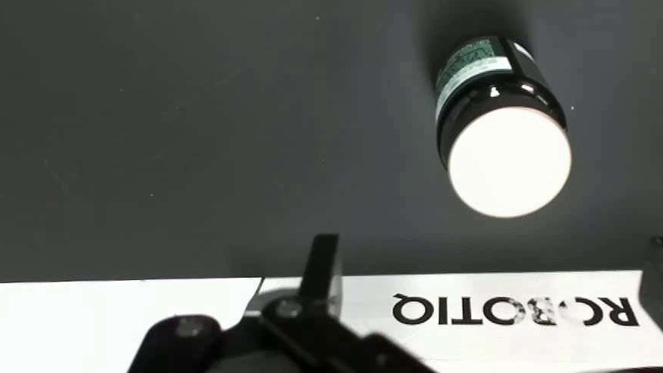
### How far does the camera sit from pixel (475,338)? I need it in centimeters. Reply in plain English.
Measured from the camera, pixel (475,338) is 36.0 centimeters away.

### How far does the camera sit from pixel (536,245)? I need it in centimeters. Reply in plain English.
Measured from the camera, pixel (536,245) is 39.7 centimeters away.

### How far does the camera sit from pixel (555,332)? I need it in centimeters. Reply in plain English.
Measured from the camera, pixel (555,332) is 35.1 centimeters away.

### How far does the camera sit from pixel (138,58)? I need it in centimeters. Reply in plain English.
Measured from the camera, pixel (138,58) is 37.4 centimeters away.

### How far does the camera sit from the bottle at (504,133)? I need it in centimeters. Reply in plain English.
Measured from the camera, the bottle at (504,133) is 23.8 centimeters away.

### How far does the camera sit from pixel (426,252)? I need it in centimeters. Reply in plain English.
Measured from the camera, pixel (426,252) is 41.4 centimeters away.

